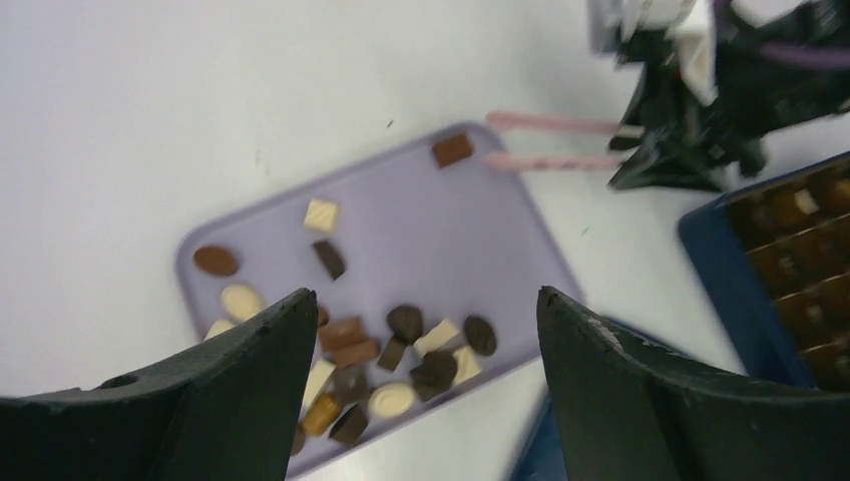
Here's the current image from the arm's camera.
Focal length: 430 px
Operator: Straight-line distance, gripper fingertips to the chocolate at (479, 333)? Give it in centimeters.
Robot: 22.4 cm.
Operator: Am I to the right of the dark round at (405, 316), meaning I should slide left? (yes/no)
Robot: Yes.
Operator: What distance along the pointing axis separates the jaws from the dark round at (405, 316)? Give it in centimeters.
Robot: 9.8 cm.
